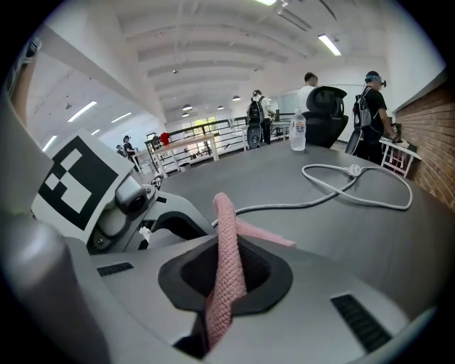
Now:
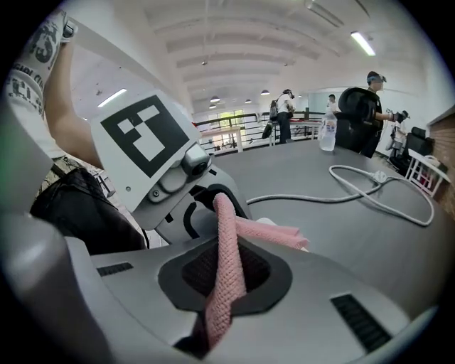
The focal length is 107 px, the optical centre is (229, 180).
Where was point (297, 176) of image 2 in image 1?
[271, 182]
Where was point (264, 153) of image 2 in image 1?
[238, 160]
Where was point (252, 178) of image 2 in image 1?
[225, 190]
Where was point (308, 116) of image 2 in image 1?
[279, 118]
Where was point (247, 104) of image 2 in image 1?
[219, 111]
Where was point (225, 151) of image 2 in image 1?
[201, 159]
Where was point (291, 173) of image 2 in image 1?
[264, 180]
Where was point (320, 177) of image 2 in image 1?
[295, 179]
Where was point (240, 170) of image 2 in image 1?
[213, 182]
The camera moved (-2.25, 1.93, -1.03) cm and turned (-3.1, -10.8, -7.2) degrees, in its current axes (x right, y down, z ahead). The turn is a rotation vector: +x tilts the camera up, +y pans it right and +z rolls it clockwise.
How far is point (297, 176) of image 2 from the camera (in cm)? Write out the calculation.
Match in image 1: (271, 182)
Lens distortion: too large to triangulate
Estimated depth ~ 26.8 cm
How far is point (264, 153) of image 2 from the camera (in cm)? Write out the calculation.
Match in image 1: (238, 160)
Lens distortion: small
Corrected for the turn = (238, 160) rotated by (3.1, 10.8, 7.2) degrees = (262, 156)
Disparity in y = 156 - 153 = 3 px, too small to triangulate
Estimated depth ~ 45.6 cm
